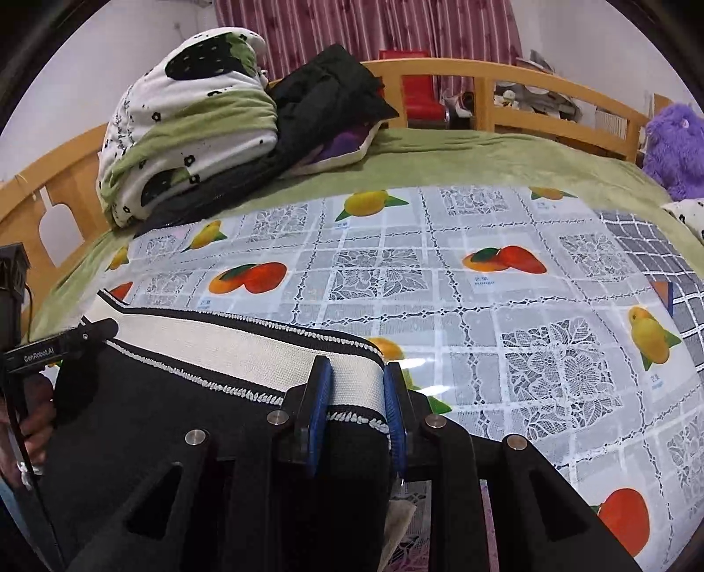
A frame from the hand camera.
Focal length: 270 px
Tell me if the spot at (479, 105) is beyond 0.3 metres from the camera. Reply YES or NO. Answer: YES
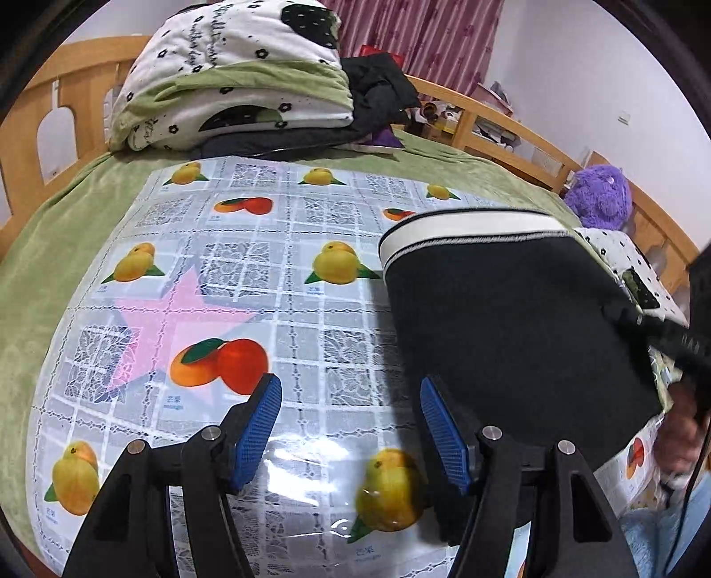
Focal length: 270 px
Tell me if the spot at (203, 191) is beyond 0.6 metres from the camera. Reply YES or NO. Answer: NO
